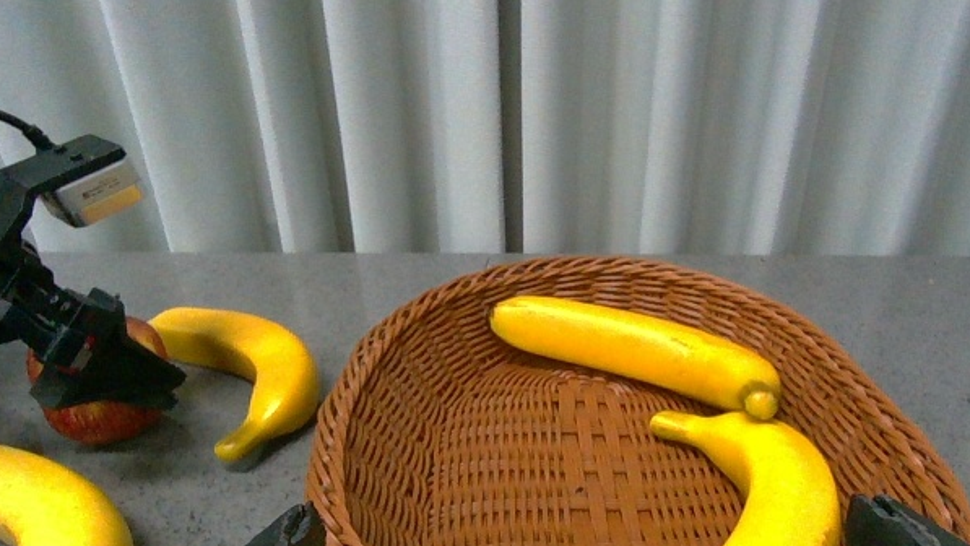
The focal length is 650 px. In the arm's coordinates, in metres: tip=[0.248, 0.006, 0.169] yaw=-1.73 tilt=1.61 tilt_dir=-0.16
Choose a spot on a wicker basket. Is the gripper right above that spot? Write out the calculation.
Wicker basket: pixel (520, 540)
Going straight down, the gripper lands: below the picture
Error right in the picture ≈ -0.008 m
Error up in the picture ≈ 0.146 m
Picture right, in the arm's axes = (cos(yaw), sin(yaw)) = (cos(-1.73), sin(-1.73)) = (-0.159, -0.987)
Picture up, in the arm's axes = (-sin(yaw), cos(yaw)) = (0.987, -0.159)
Move = error right × picture right + error up × picture up = -0.008 × (-0.159, -0.987) + 0.146 × (0.987, -0.159) = (0.145, -0.015) m
Goal = tip + move = (0.248, 0.006) + (0.145, -0.015) = (0.393, -0.009) m
Distance to move = √(0.145² + (-0.015)²) = 0.146 m
Lined up (within 0.02 m)? 0.146 ≥ 0.02, so no
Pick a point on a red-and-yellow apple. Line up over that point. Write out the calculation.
Red-and-yellow apple: pixel (98, 423)
Going straight down, the gripper lands: below the picture
Error right in the picture ≈ -0.238 m
Error up in the picture ≈ 0.219 m
Picture right, in the arm's axes = (cos(yaw), sin(yaw)) = (cos(-1.73), sin(-1.73)) = (-0.159, -0.987)
Picture up, in the arm's axes = (-sin(yaw), cos(yaw)) = (0.987, -0.159)
Move = error right × picture right + error up × picture up = -0.238 × (-0.159, -0.987) + 0.219 × (0.987, -0.159) = (0.254, 0.200) m
Goal = tip + move = (0.248, 0.006) + (0.254, 0.200) = (0.502, 0.206) m
Distance to move = √(0.254² + 0.200²) = 0.323 m
Already lined up (within 0.02 m)? 0.323 ≥ 0.02, so no
